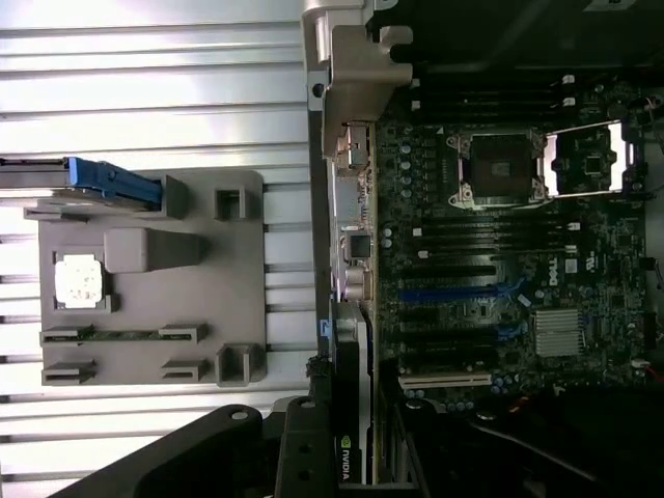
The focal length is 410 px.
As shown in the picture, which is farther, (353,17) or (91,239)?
(91,239)

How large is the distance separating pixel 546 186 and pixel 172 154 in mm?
361

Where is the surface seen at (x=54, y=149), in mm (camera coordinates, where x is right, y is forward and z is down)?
(-274, 400, -103)

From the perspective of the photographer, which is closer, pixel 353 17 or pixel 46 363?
pixel 353 17

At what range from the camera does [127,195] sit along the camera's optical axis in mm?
302

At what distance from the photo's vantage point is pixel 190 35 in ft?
1.306

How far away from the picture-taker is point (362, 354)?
0.447 feet

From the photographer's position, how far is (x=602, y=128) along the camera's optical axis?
38.9 centimetres

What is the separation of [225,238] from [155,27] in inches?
8.61

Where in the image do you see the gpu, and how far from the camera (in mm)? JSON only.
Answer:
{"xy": [349, 414], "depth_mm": 135}

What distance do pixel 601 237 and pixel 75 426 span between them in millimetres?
555

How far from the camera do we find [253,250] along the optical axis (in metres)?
0.401

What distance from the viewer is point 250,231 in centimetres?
40.1

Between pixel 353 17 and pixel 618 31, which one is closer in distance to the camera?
pixel 353 17

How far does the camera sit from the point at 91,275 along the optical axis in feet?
1.246

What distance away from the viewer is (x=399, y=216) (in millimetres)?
387

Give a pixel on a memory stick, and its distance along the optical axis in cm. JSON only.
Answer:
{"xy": [118, 334], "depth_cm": 38.2}

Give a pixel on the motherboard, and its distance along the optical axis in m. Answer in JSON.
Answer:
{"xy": [498, 260], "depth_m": 0.389}

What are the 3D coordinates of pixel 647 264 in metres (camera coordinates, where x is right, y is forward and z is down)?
(0.304, 0.387, 0.009)

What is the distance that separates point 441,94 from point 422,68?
1.16 inches
